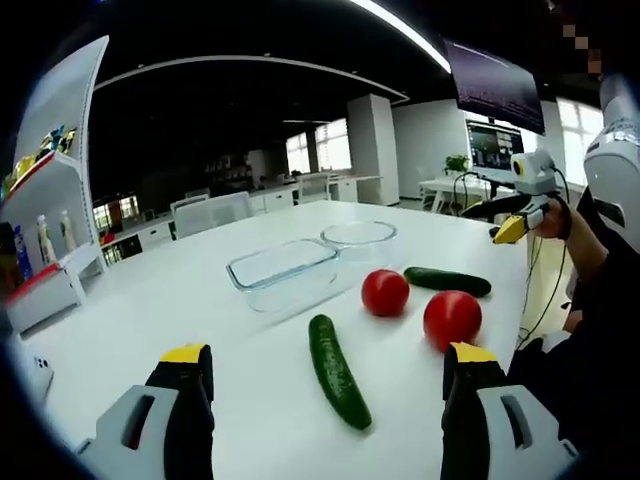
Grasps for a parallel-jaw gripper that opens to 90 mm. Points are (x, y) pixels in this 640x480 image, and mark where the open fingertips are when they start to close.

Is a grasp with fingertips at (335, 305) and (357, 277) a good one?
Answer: No

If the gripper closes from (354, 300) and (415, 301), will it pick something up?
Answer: No

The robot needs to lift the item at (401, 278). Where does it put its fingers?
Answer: [[356, 291], [414, 292]]

